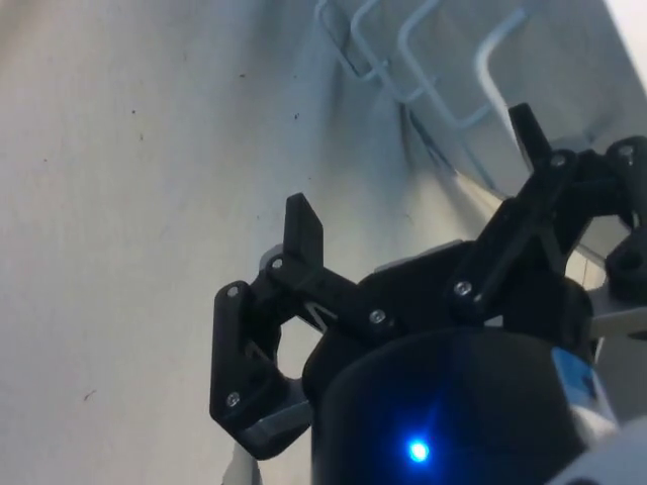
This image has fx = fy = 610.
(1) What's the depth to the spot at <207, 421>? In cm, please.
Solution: approximately 62.8 centimeters
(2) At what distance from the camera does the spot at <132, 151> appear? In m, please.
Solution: approximately 0.497 meters
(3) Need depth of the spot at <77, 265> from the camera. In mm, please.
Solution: approximately 525 millimeters
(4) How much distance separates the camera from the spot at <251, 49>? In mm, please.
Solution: approximately 485 millimeters
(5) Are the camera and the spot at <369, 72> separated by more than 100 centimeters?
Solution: no
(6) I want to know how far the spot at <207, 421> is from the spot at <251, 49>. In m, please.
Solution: approximately 0.367 meters
